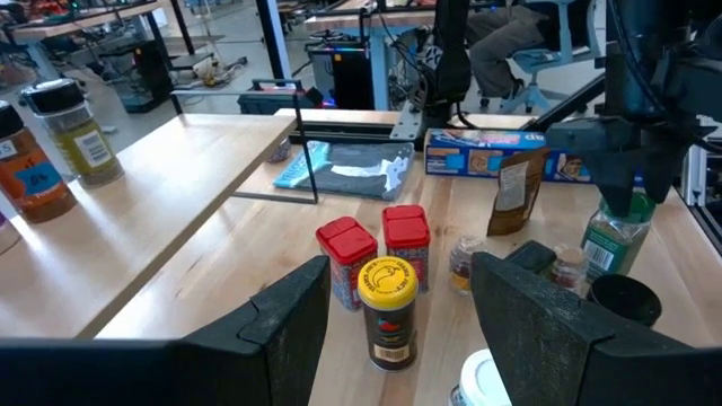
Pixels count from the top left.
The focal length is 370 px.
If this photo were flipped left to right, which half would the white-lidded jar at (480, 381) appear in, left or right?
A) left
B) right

A

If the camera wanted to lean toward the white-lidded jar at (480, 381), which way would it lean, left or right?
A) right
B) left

A

